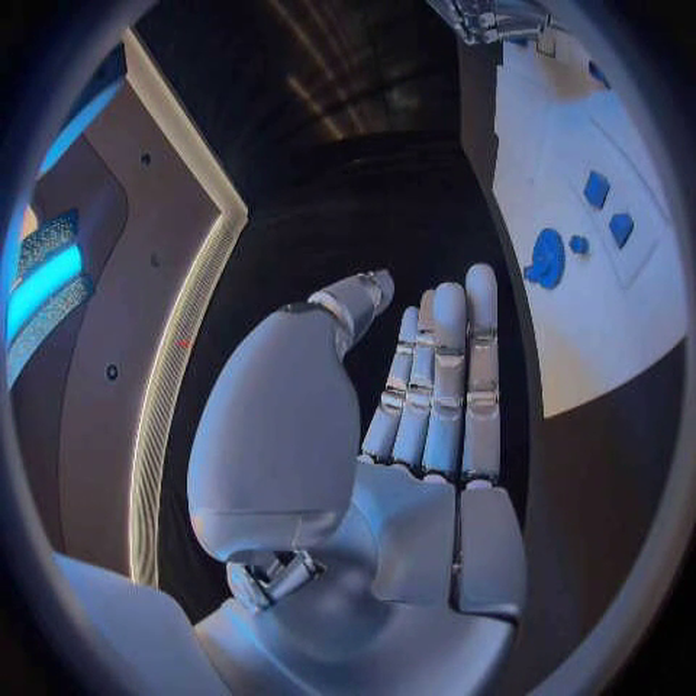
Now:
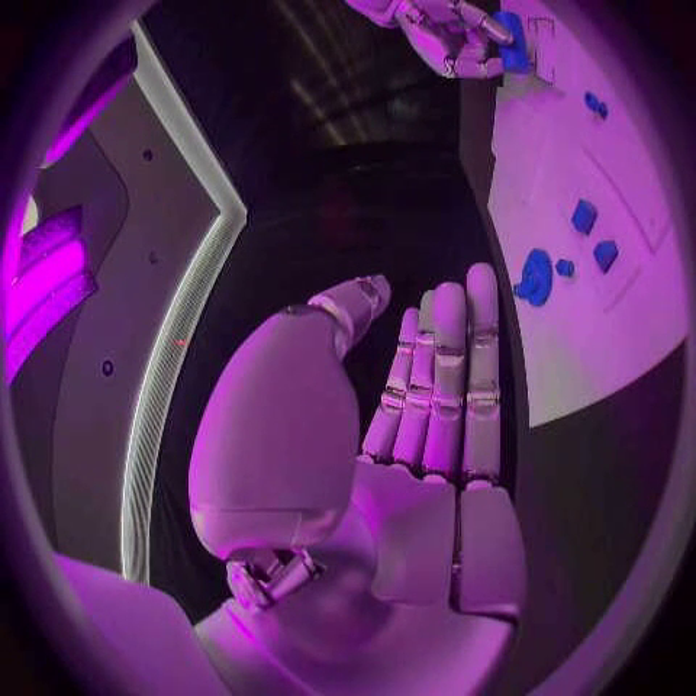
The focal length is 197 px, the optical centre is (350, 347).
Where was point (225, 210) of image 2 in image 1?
[226, 210]
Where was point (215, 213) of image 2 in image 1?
[215, 214]
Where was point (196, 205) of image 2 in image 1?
[196, 206]
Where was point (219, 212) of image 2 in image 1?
[220, 212]
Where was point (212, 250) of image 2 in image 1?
[213, 250]
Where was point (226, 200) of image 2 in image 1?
[227, 200]
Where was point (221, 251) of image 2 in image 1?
[222, 251]
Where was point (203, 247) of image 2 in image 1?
[204, 248]
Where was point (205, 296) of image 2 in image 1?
[207, 297]
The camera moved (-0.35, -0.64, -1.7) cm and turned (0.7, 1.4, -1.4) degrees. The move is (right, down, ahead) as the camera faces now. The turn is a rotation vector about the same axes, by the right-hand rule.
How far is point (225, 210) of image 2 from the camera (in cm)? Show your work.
In image 1: (226, 210)
Lens distortion: too large to triangulate
Depth ≈ 145.4 cm
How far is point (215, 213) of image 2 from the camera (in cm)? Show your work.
In image 1: (215, 214)
Lens distortion: too large to triangulate
Depth ≈ 137.2 cm
